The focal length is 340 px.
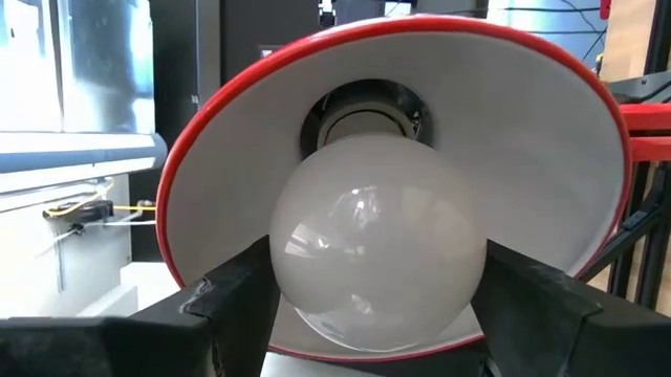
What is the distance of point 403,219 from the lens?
7.7cm

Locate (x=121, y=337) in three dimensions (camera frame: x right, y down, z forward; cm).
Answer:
(-2.5, 1.7, 3.8)

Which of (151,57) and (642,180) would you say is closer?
(642,180)

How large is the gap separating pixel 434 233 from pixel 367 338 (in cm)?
3.0

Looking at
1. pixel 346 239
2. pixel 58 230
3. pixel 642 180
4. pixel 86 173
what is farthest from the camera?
pixel 58 230

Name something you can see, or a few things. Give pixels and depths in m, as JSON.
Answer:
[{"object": "lightbulb", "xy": [379, 246], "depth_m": 0.077}]

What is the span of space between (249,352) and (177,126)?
130.13 inches

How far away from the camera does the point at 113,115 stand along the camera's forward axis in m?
2.230

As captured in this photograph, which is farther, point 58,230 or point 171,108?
point 171,108

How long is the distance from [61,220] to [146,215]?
591 mm

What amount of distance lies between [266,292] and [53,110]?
2229 mm

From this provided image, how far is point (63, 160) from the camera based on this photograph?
1308mm

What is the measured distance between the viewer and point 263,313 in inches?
3.33

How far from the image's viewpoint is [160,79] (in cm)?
292.7

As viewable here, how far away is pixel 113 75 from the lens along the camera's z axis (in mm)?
2208

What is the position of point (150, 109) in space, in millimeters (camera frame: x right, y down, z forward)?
(-1538, -642, 2702)

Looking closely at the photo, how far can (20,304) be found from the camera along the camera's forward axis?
6.335 ft

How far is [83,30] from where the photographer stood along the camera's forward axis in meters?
1.927
